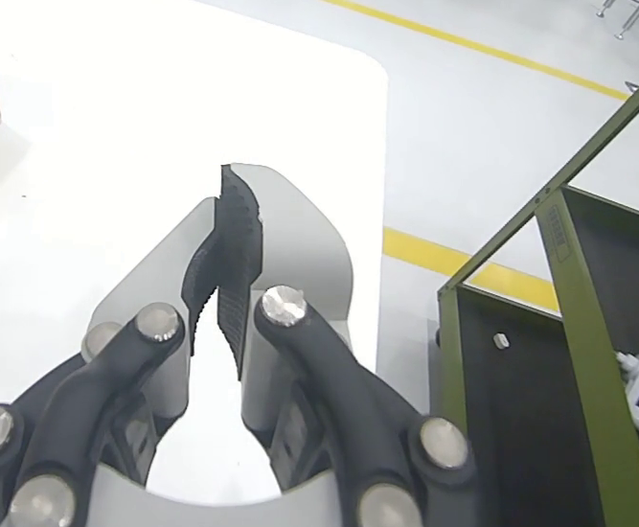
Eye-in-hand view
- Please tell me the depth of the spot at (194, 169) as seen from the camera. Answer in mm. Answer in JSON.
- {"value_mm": 395}
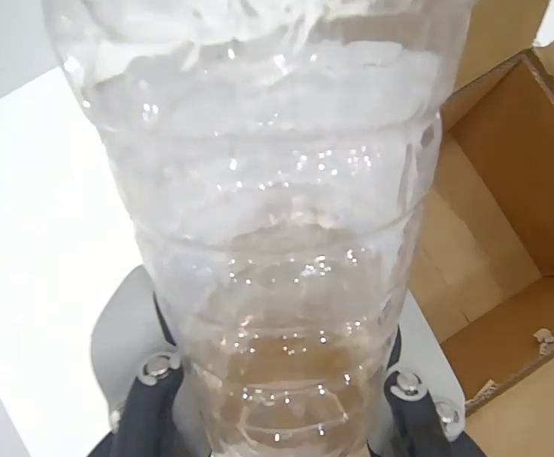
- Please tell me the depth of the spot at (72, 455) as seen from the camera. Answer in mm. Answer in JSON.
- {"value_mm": 417}
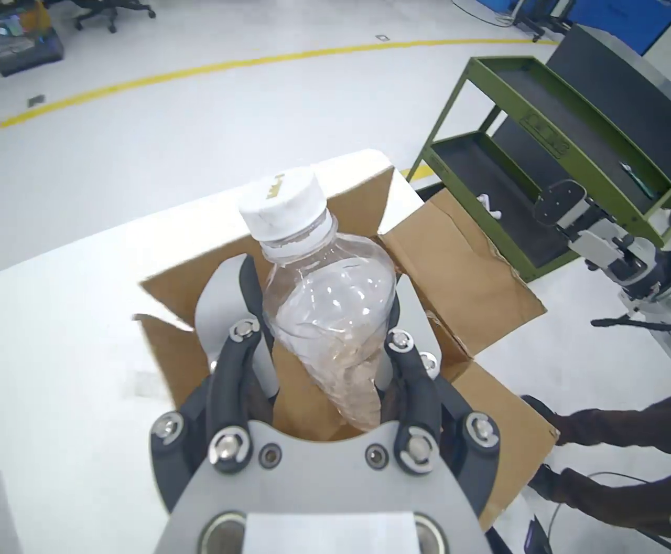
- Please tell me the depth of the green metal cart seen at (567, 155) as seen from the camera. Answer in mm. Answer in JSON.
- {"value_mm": 601}
